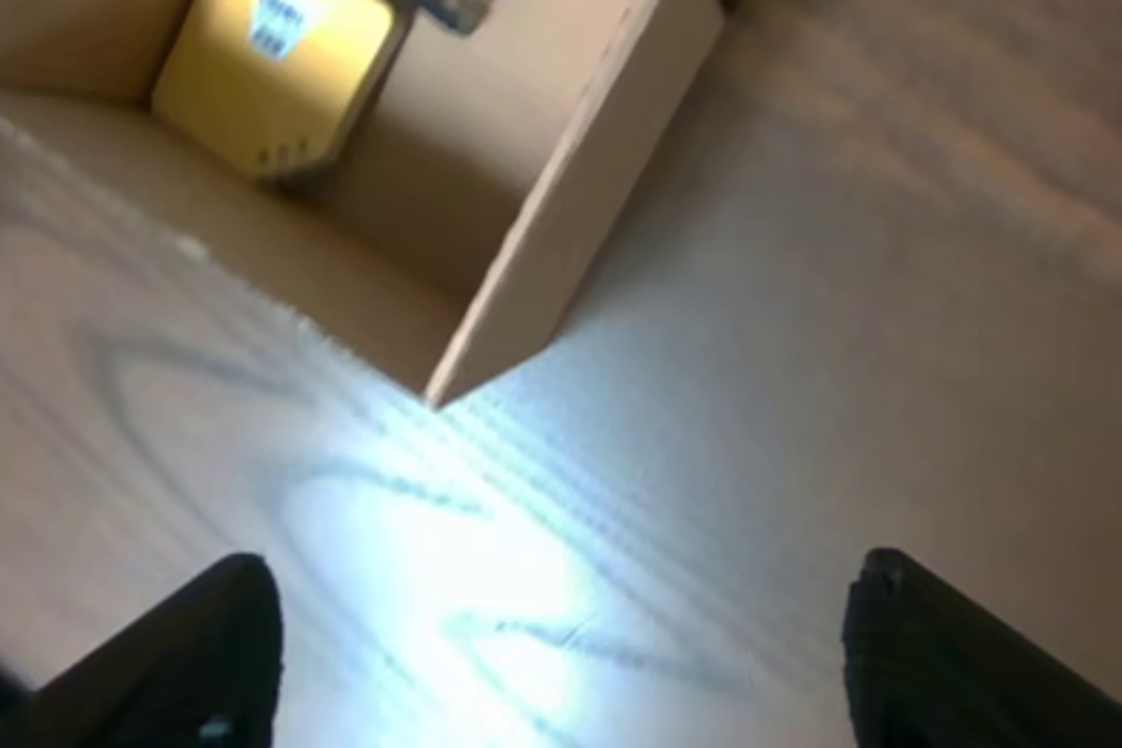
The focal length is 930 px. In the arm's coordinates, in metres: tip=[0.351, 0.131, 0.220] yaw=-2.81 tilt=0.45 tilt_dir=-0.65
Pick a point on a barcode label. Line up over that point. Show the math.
Barcode label: pixel (281, 15)
Where the gripper would land: (732, 350)
Offset right in the picture ≈ -0.161 m
Offset up in the picture ≈ 0.118 m
Picture right, in the arm's axes = (cos(yaw), sin(yaw)) = (cos(-2.81), sin(-2.81)) = (-0.946, -0.326)
Picture up, in the arm's axes = (-sin(yaw), cos(yaw)) = (0.326, -0.946)
Move = offset right × picture right + offset up × picture up = -0.161 × (-0.946, -0.326) + 0.118 × (0.326, -0.946) = (0.191, -0.059) m
Target = tip + move = (0.351, 0.131) + (0.191, -0.059) = (0.542, 0.072) m
Length of the move = √(0.191² + (-0.059)²) = 0.200 m
Lined up already (within 0.02 m)? 0.200 ≥ 0.02, so no
